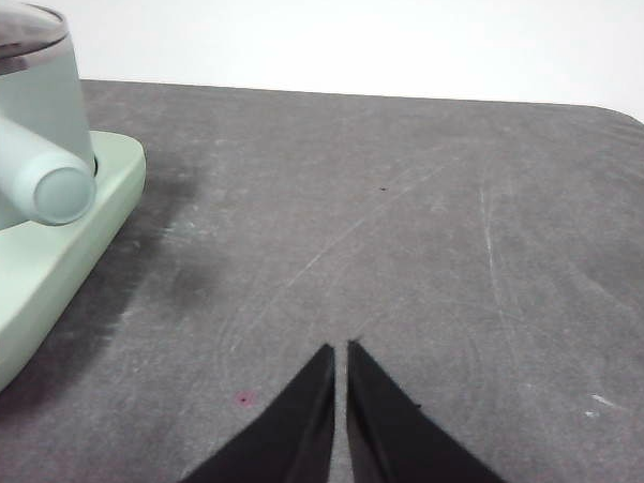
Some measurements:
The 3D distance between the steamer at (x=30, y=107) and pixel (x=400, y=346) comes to 24 cm.
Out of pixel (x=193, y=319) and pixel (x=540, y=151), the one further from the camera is pixel (x=540, y=151).
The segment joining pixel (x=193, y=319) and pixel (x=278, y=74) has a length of 46 cm.
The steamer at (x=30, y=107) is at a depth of 26 cm.
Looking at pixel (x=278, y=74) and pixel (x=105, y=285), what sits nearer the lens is pixel (x=105, y=285).
